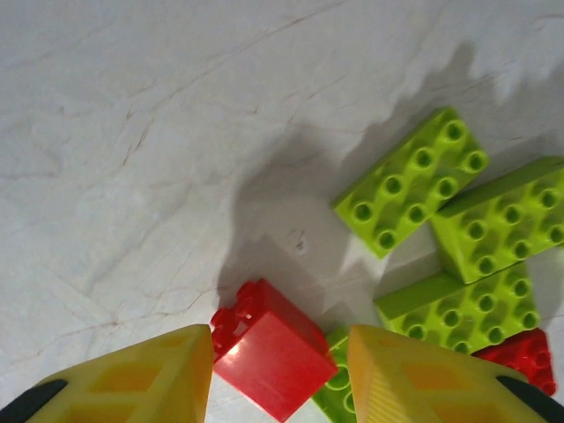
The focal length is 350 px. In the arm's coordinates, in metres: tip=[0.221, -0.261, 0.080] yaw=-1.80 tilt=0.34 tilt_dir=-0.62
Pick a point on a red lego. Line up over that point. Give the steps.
Red lego: pixel (274, 361)
Where the gripper would land: (263, 287)
Error right in the picture ~ 0.003 m
Error up in the picture ~ -0.025 m
Picture right, in the arm's axes = (cos(yaw), sin(yaw)) = (cos(-1.80), sin(-1.80)) = (-0.227, -0.974)
Picture up, in the arm's axes = (-sin(yaw), cos(yaw)) = (0.974, -0.227)
Move = error right * picture right + error up * picture up = 0.003 * (-0.227, -0.974) + (-0.025) * (0.974, -0.227) = (-0.025, 0.003) m
New position = tip + move = (0.221, -0.261) + (-0.025, 0.003) = (0.196, -0.258) m
Distance to move = sqrt((-0.025)**2 + 0.003**2) = 0.025 m
Lined up already (within 0.02 m)? 0.025 >= 0.02, so no
